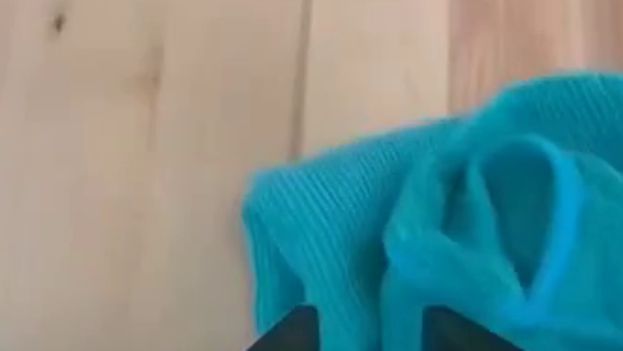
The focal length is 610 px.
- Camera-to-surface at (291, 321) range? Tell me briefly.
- 9.5 cm.
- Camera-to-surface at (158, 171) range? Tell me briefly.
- 17.7 cm.
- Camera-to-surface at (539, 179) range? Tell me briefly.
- 14.2 cm.
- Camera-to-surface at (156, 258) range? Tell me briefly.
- 16.9 cm.
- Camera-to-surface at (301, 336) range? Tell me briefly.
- 8.9 cm.
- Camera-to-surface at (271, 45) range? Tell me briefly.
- 19.1 cm.
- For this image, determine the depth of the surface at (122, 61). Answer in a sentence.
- I'd say 18.8 cm.
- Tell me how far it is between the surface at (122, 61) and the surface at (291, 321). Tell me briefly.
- 12.1 cm
